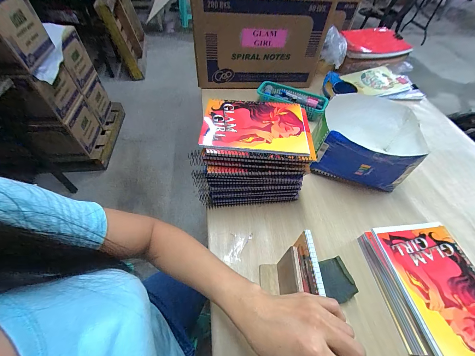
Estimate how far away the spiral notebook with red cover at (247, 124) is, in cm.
42.0
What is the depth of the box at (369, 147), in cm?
54.7
